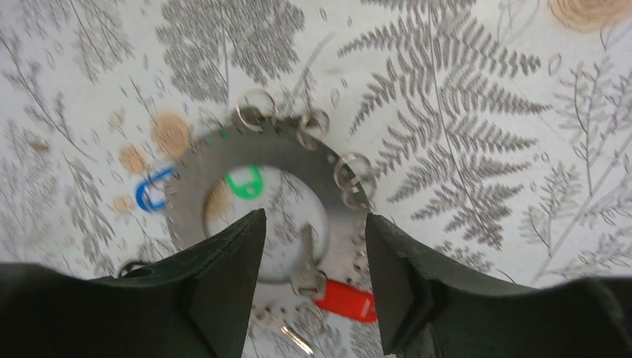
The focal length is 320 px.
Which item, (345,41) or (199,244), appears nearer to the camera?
(199,244)

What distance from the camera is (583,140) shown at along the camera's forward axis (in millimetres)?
162

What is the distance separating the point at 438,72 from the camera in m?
0.17

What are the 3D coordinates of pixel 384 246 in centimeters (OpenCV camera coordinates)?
(2.3, 2.2, 10.8)

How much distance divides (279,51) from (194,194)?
10.9 centimetres

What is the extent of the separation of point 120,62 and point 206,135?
7.2cm

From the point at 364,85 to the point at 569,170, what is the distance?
0.12 metres

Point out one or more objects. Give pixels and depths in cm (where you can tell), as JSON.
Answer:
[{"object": "red-tagged key", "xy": [345, 300], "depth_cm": 21.4}, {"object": "green tag", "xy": [245, 187], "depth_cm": 20.9}, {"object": "blue tag", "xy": [152, 192], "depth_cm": 22.7}, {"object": "floral table cover", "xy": [477, 247], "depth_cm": 19.0}, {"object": "keyring", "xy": [298, 145]}]

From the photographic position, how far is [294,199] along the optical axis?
0.20 m

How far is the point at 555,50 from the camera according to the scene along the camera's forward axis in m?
0.15

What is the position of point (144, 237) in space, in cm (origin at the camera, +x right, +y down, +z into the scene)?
(-13.0, 4.2, 24.1)

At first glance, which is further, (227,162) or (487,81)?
(227,162)

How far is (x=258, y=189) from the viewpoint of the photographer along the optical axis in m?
0.21

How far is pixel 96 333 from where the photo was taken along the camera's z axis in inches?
1.74

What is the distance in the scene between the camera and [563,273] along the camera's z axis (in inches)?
7.26

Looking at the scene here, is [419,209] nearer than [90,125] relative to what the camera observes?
Yes

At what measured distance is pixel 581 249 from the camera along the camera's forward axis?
0.18m

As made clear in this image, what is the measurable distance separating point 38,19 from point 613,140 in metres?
0.34
